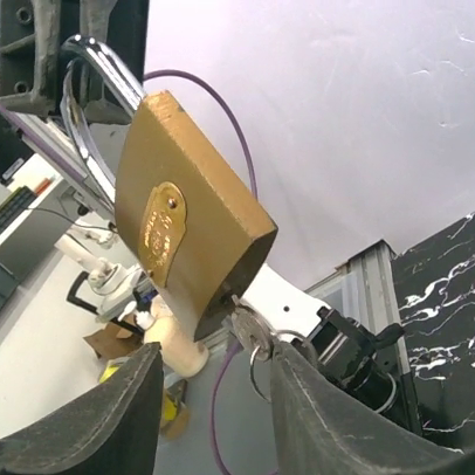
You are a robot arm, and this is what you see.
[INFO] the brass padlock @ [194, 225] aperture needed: 5.4 cm
